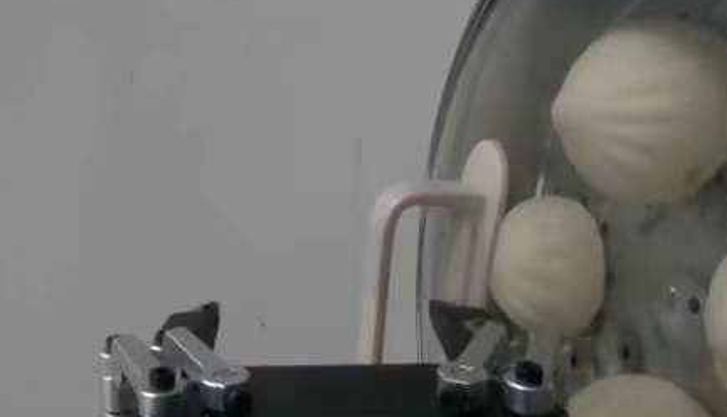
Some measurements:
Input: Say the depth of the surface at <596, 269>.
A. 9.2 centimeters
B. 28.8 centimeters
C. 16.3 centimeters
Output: B.
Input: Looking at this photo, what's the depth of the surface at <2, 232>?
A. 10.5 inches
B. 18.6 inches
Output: B.
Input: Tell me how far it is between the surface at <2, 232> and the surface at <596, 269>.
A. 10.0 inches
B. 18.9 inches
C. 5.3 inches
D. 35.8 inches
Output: B.
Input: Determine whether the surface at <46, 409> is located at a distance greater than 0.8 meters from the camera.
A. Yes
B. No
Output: B.
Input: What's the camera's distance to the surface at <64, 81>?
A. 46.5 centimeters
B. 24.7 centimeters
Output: A.
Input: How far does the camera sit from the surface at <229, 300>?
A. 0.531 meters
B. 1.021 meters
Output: A.
